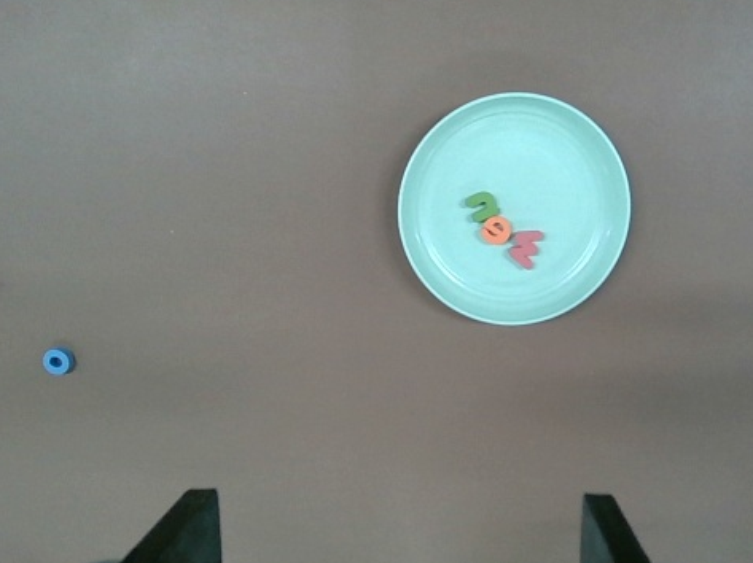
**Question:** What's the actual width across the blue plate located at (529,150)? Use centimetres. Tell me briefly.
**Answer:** Around 19.8 cm, I'd say.

